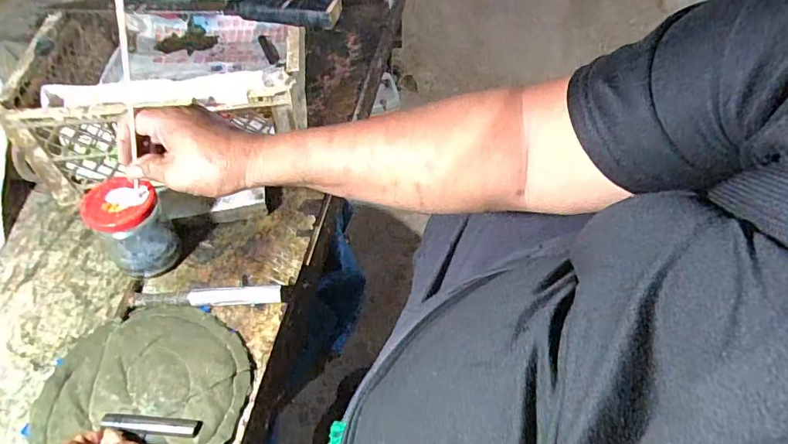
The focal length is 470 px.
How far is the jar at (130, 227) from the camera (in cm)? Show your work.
Edges: (107, 179), (155, 276)
Physical size ≈ 11.1 cm
Apparent size = √((155 - 107)² + (276 - 179)²) = 108 px
Distance = focal length × physical size / apparent size = 470 × 11.1 / 108 = 48.3 cm
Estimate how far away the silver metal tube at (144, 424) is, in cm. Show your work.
Edges: (100, 421), (200, 429)
Physical size ≈ 8.4 cm
Apparent size = √((200 - 100)² + (429 - 421)²) = 100 px
Distance = focal length × physical size / apparent size = 470 × 8.4 / 100 = 39.5 cm
